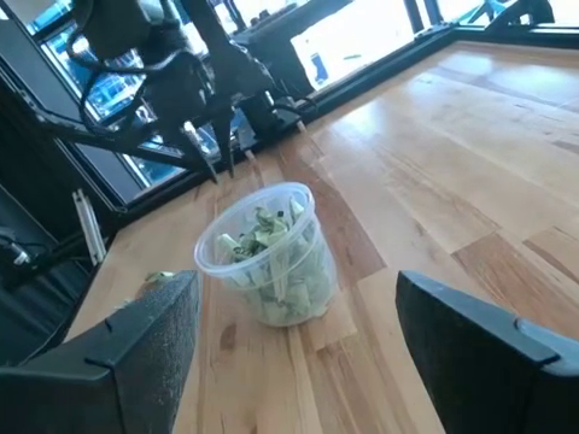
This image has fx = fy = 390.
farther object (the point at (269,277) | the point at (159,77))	the point at (159,77)
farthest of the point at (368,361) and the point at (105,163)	the point at (105,163)
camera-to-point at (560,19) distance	54.9cm
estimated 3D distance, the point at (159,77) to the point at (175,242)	27.2cm
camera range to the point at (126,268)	59.1cm
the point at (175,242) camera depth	58.1cm
